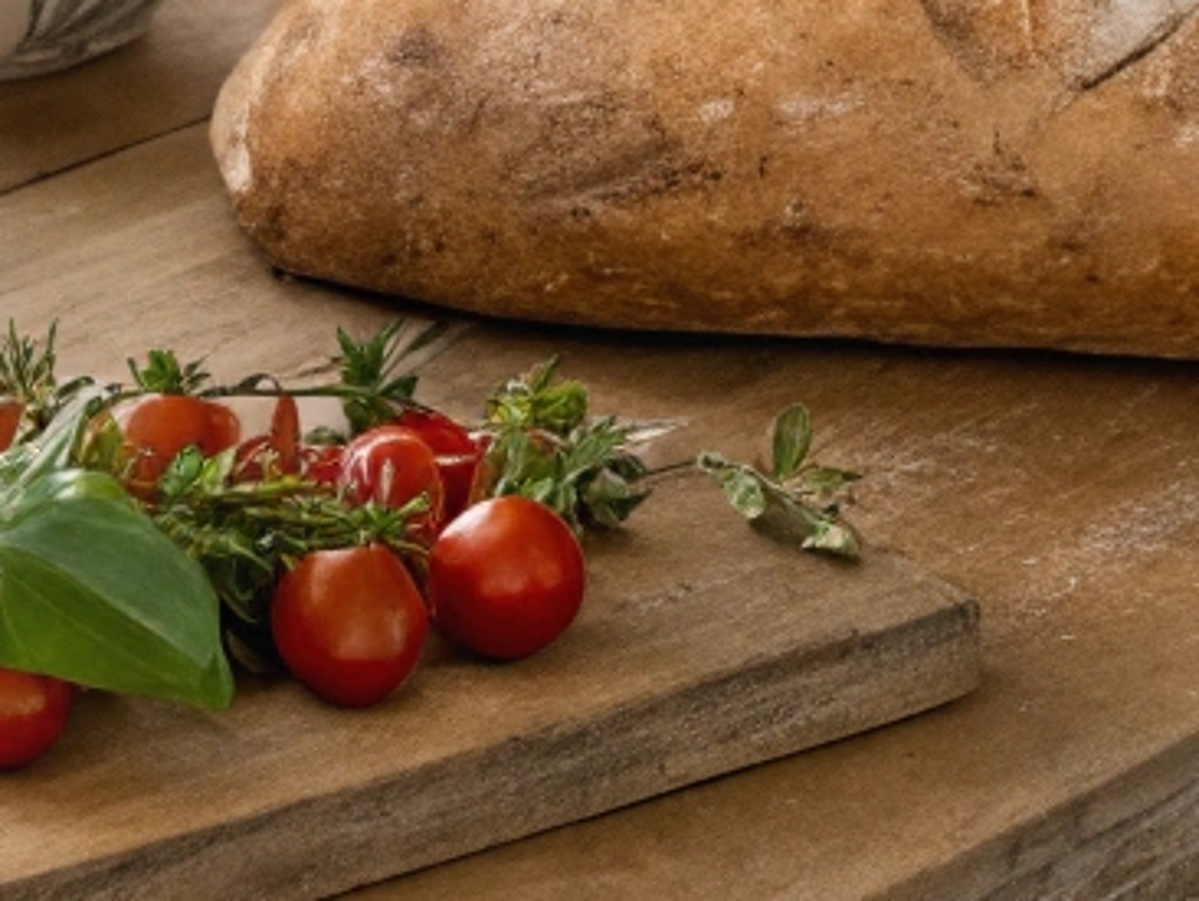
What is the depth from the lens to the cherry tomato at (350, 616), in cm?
196.6
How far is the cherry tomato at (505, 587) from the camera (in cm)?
197.7
